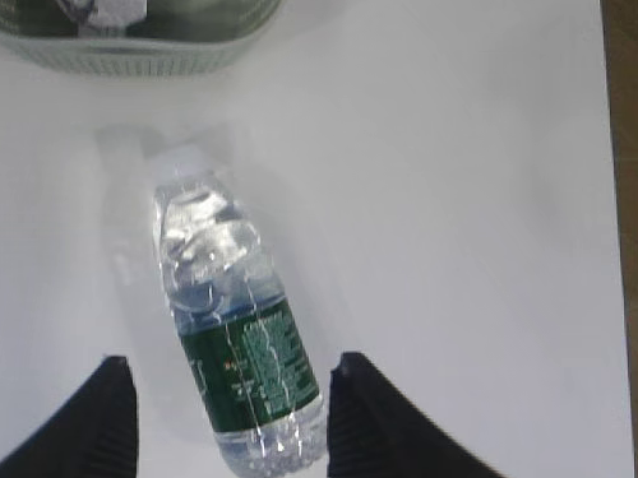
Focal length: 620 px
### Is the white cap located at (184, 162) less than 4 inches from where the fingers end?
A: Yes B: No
B: No

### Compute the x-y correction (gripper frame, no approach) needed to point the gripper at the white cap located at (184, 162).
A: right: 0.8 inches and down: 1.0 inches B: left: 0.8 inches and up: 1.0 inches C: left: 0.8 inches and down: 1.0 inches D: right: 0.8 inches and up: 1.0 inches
C: left: 0.8 inches and down: 1.0 inches

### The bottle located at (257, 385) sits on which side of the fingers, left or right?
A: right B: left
A: right

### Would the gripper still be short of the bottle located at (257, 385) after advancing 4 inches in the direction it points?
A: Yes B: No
A: Yes

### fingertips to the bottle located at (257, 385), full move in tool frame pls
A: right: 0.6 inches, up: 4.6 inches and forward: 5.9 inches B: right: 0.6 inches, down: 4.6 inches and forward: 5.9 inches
B: right: 0.6 inches, down: 4.6 inches and forward: 5.9 inches

